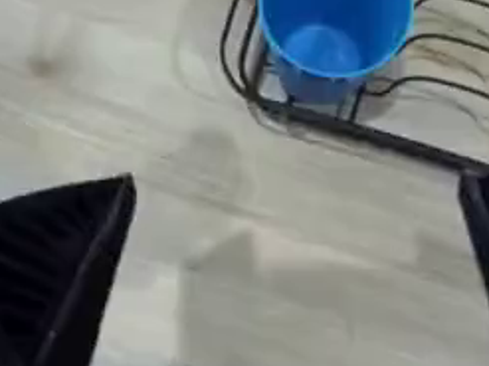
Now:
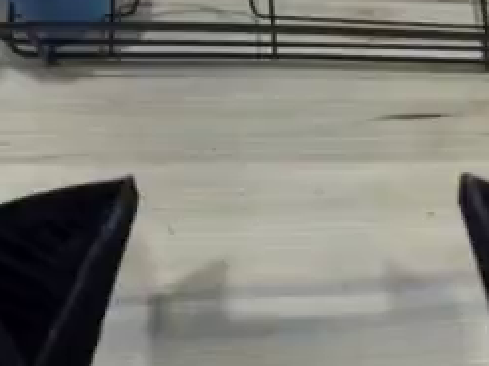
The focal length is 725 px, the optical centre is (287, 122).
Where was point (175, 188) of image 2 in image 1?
[368, 288]
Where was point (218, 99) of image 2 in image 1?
[440, 209]
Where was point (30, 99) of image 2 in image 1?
[255, 150]
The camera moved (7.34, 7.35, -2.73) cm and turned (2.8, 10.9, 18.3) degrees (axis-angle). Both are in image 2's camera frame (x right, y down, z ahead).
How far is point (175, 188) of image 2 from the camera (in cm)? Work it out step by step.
Match in image 1: (368, 288)
Lens distortion: small
With the camera's turn undone = (368, 288) rotated by (-2.8, -10.9, -18.3) degrees = (286, 311)
Shift in y = 311 − 188 = 123 px
Pixels from centre = 311 − 122 = 189 px
Depth = (focal length × move down − pixels from centre × move ahead) / shift = (725 × 7.35 − 189 × (-2.73)) / 123 = (5328.75 − (-515.97)) / 123 = 5844.72 / 123 = 47.5 cm
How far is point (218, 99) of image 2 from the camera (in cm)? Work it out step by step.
Match in image 1: (440, 209)
Lens distortion: small
With the camera's turn undone = (440, 209) rotated by (-2.8, -10.9, -18.3) degrees = (327, 212)
Shift in y = 212 − 99 = 113 px
Pixels from centre = 212 − 122 = 90 px
Depth = (focal length × move down − pixels from centre × move ahead) / shift = (725 × 7.35 − 90 × (-2.73)) / 113 = (5328.75 − (-245.7)) / 113 = 5574.45 / 113 = 49.3 cm
